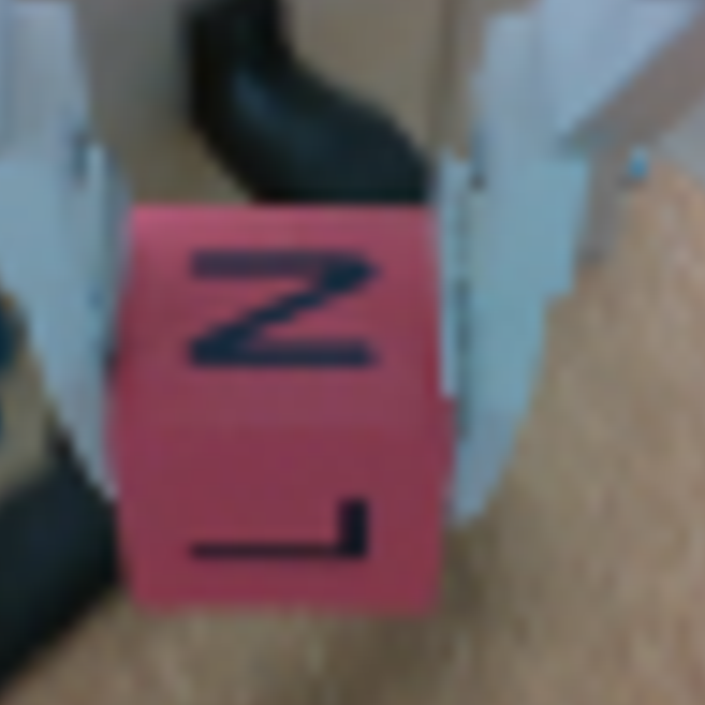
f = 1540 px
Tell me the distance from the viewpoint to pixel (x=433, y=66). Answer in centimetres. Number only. 42.4
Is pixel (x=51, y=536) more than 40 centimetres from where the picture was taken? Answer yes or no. no
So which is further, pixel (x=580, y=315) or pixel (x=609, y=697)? pixel (x=580, y=315)
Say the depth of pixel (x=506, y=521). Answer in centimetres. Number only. 43.8
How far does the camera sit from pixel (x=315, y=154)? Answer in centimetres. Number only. 31.9
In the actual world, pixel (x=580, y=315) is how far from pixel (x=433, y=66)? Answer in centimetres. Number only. 9.7
